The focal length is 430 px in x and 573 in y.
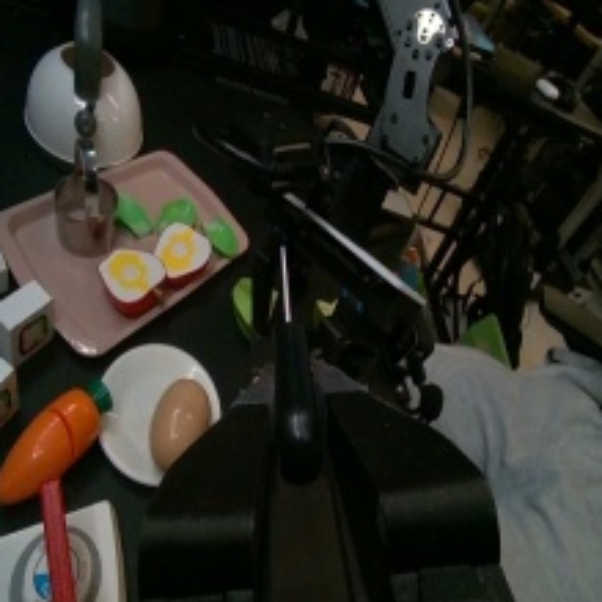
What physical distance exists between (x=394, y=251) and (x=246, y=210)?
1.959 feet

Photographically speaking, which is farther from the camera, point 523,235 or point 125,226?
point 523,235

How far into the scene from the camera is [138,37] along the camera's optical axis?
604 mm

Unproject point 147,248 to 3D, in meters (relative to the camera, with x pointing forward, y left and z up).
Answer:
(0.429, 0.157, 0.040)

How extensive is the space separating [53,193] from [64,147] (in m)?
0.048

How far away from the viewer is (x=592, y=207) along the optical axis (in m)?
1.533

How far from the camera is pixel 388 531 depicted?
71mm

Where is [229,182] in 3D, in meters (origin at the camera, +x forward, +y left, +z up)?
(0.552, 0.093, 0.114)

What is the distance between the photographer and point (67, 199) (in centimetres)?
37.8

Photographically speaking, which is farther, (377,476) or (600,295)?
(600,295)

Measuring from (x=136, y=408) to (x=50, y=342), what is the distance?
0.082 m

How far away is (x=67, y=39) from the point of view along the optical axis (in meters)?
0.578

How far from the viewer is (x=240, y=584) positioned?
2.74 inches

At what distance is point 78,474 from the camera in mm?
294

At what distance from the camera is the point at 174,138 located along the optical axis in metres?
0.553

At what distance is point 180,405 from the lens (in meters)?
0.310

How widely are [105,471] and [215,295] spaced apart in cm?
17.6

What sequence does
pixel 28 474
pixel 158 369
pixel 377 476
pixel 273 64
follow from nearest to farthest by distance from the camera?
pixel 377 476
pixel 28 474
pixel 158 369
pixel 273 64

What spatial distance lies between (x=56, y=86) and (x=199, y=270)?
205 millimetres

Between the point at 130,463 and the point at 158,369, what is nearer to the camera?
the point at 130,463

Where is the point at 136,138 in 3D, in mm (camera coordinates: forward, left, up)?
(485, 190, 140)

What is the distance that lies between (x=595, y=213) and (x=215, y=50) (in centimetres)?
144.4

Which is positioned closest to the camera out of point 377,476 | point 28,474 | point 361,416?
point 377,476
